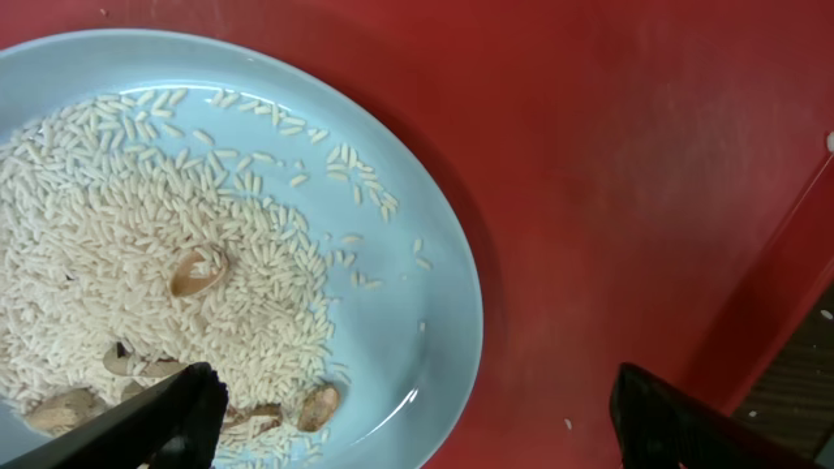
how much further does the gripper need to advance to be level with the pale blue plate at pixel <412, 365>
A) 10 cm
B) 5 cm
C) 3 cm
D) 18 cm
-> B
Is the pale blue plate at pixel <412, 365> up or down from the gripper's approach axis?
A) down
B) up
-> A
